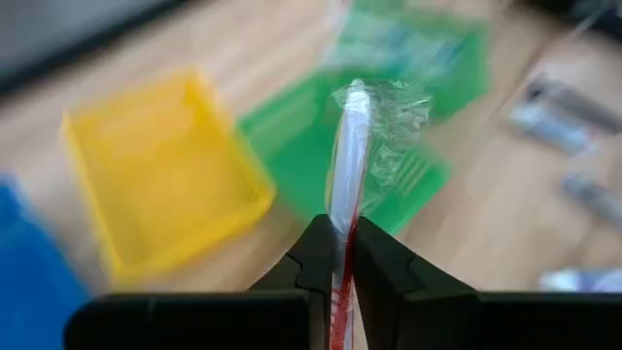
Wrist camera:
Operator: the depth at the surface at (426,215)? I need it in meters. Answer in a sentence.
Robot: In camera coordinates, the surface at (426,215) has a depth of 0.30 meters.
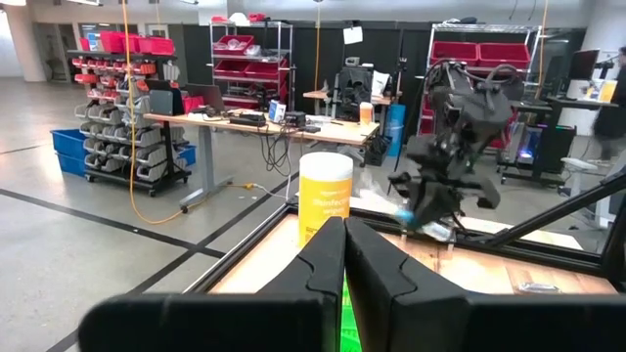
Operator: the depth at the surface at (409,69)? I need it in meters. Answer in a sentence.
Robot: In camera coordinates, the surface at (409,69) has a depth of 4.30 meters.
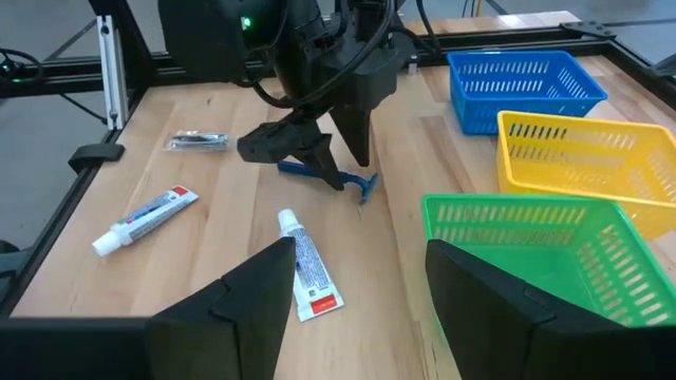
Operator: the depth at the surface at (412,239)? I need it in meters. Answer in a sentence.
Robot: In camera coordinates, the surface at (412,239) has a depth of 0.32 meters.
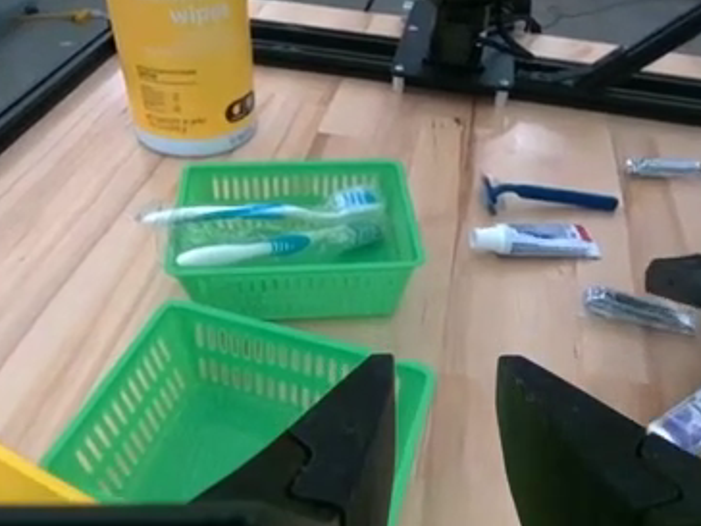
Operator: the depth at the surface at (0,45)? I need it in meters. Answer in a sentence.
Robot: In camera coordinates, the surface at (0,45) has a depth of 2.59 meters.
